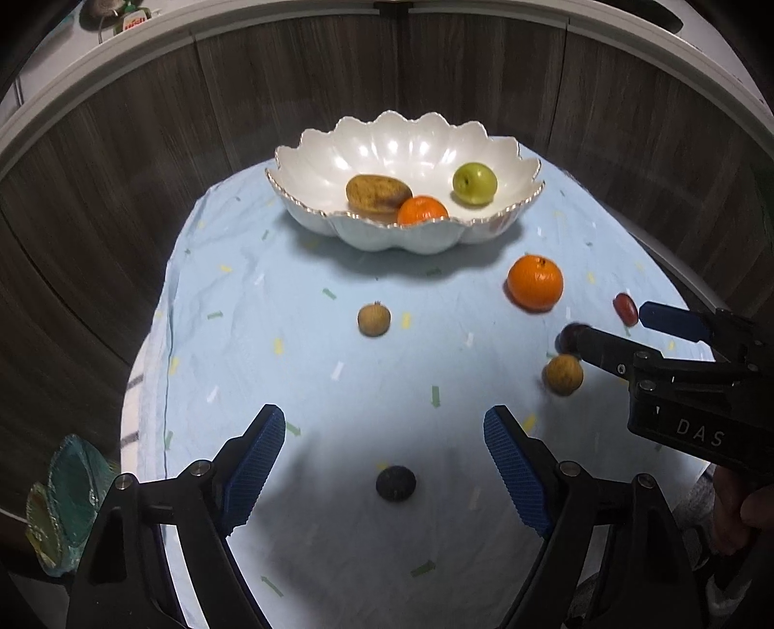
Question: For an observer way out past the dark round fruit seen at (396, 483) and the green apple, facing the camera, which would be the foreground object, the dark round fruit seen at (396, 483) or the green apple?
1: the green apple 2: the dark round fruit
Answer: 1: the green apple

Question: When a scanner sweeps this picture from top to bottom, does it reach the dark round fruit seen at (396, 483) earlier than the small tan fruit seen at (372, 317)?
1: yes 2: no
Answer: 2: no

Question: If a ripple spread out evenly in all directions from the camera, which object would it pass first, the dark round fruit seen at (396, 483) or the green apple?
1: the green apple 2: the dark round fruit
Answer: 2: the dark round fruit

